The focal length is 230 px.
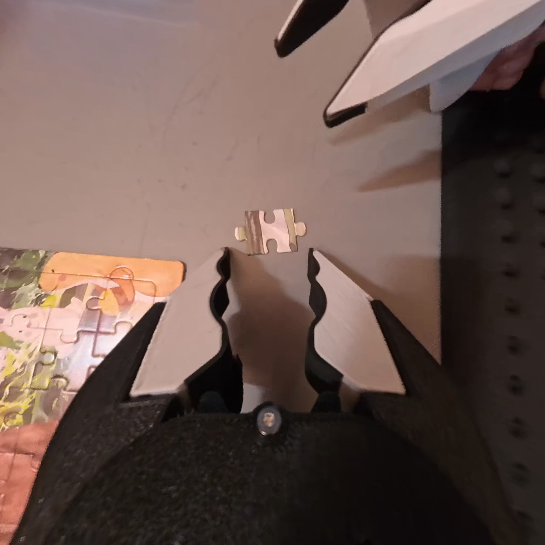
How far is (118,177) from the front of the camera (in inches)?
6.37

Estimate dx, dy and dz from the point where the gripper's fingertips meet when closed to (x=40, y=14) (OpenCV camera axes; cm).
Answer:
(-18.7, -19.3, 3.1)

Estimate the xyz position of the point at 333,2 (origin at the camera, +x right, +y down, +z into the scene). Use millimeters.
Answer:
(24, -106, 89)

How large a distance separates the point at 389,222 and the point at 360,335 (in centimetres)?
11.4

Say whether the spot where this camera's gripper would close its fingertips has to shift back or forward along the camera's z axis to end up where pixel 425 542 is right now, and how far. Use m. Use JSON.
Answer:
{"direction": "back", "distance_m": 0.116}

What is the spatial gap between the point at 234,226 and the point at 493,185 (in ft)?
0.561

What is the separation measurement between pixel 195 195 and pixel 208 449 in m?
0.151

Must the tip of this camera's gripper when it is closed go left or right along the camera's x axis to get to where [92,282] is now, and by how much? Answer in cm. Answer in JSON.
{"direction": "left", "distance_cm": 11.6}

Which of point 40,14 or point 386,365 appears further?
point 40,14

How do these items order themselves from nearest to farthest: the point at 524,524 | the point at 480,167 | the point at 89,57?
the point at 524,524
the point at 480,167
the point at 89,57

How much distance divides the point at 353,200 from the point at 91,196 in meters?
0.184

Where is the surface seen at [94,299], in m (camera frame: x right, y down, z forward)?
(-0.114, 0.017, 0.146)

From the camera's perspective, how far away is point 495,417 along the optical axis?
123 mm

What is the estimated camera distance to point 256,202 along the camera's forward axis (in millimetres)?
161

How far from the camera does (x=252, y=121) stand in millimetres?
172

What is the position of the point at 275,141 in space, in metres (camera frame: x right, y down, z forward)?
(0.002, -0.097, 0.170)

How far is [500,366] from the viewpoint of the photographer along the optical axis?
0.418 feet

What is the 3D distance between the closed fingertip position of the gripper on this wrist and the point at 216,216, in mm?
46

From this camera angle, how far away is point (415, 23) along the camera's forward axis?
0.069m

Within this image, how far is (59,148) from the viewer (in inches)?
6.47

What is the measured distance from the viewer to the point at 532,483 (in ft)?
0.384

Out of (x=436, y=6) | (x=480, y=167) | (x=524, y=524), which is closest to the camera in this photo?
(x=436, y=6)

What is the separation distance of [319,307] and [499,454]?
0.127 metres

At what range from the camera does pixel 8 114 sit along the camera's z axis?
0.168m

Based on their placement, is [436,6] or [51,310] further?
[51,310]

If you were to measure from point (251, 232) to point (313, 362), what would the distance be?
0.104m

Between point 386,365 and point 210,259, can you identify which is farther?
point 210,259
